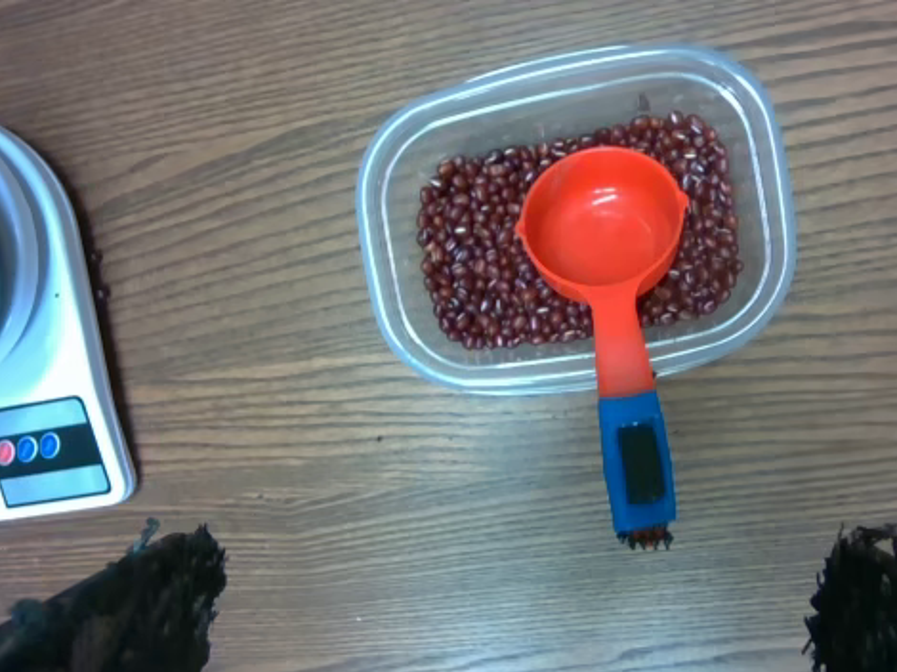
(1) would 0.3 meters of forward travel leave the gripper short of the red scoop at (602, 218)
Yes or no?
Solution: No.
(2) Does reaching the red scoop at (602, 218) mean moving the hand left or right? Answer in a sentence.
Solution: To grasp the red scoop at (602, 218), the jaws have to slide right.
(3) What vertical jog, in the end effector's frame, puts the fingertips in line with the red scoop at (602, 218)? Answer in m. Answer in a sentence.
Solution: The up/down offset of the red scoop at (602, 218) from the tool axis, in the tool frame, is 0.008 meters up.
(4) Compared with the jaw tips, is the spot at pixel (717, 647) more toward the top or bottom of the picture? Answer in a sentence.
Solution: The spot at pixel (717, 647) is closer to the bottom edge than the jaw tips.
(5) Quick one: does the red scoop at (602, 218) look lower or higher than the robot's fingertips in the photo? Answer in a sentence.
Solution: In the photo, the red scoop at (602, 218) appears higher than the robot's fingertips.
